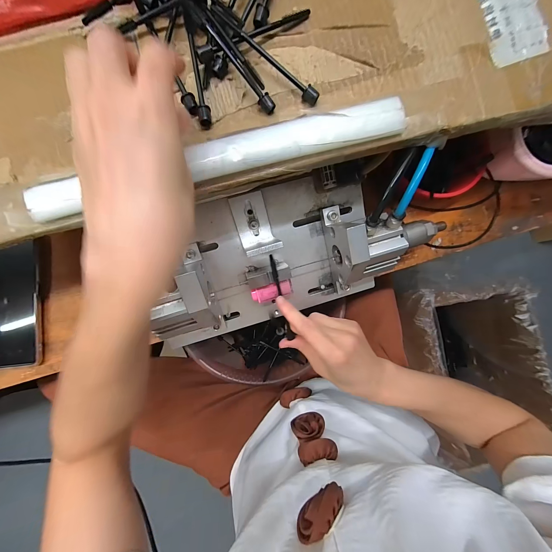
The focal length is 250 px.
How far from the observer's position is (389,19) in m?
0.206

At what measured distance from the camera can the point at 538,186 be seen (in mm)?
366

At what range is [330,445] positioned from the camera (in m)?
0.296

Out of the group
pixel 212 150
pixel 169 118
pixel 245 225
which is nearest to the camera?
pixel 169 118

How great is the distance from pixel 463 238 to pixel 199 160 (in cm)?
37.8

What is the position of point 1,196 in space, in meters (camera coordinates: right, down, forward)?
(-0.208, -0.060, 0.186)

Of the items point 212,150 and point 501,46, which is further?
point 501,46

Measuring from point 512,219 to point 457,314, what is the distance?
64.9cm

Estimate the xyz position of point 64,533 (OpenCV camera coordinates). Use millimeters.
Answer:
(-157, 192, 182)

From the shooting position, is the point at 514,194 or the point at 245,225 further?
the point at 514,194

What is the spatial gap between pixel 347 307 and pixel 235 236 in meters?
0.324

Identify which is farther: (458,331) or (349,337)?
(458,331)

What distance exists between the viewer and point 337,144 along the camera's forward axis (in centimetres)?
19.3

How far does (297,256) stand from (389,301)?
30.1cm

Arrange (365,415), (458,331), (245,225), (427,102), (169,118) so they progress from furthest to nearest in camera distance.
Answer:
(458,331) → (365,415) → (245,225) → (427,102) → (169,118)

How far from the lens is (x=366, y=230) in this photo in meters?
0.242

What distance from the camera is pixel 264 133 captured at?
0.614 ft

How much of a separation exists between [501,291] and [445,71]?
0.650m

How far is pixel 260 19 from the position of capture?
0.195 meters

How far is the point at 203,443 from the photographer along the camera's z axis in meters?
0.429

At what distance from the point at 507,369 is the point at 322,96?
93.2 cm

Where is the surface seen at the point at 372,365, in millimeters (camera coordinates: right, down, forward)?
(101, 93, 257)

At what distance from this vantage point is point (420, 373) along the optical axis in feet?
0.922
